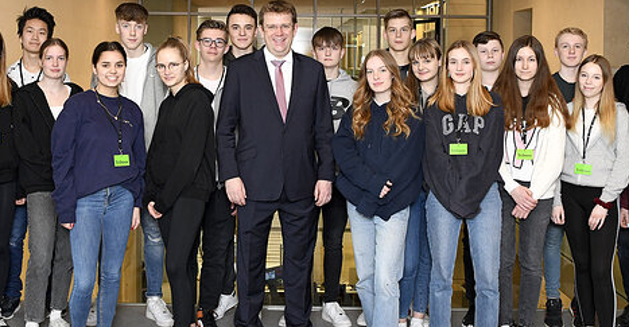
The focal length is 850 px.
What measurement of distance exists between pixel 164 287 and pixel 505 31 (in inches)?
536

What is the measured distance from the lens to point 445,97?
4.12 m

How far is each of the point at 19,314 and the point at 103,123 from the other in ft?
5.13

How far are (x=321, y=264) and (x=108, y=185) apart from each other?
2361 millimetres

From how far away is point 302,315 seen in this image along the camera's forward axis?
171 inches

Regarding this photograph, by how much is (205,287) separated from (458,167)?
1.53 meters

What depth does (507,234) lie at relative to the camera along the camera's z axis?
450 cm

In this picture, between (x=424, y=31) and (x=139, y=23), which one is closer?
(x=139, y=23)

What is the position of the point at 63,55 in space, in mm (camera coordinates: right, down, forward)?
(-1321, -568, 4462)

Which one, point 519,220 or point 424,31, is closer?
point 519,220

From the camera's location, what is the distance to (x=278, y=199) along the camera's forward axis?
13.8ft

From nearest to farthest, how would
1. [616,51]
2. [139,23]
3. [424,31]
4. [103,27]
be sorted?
1. [139,23]
2. [616,51]
3. [103,27]
4. [424,31]

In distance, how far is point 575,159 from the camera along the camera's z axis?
438 centimetres

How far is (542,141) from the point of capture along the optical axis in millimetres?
4273

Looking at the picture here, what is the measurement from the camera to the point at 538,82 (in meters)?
4.32

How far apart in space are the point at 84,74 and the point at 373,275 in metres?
10.4

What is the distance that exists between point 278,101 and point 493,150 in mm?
1083

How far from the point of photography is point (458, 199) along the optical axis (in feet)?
13.4

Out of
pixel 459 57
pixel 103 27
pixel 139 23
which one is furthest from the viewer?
pixel 103 27

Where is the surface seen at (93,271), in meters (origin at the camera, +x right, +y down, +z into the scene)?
(-1.08, 0.52, 4.14)

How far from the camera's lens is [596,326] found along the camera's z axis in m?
4.68

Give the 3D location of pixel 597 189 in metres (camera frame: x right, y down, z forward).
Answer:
(1.44, 0.13, 4.34)
